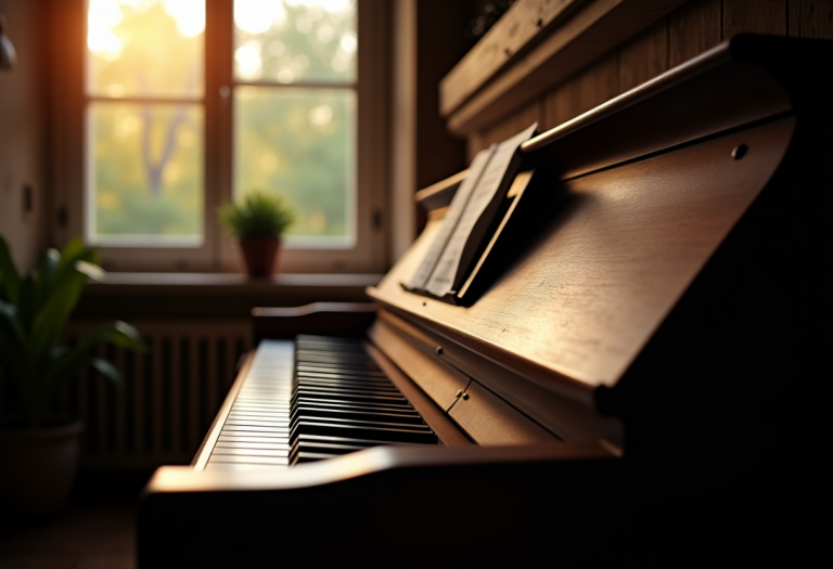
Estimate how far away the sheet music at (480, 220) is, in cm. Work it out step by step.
Edge pixels: (519, 133), (437, 296)
Real span ≈ 32.4 cm
Apparent span = √((519 - 437)² + (296 - 133)²) = 182 px
Focal length ≈ 750 px
Distance = focal length · real span / apparent span = 750 · 32.4 / 182 = 133.5 cm
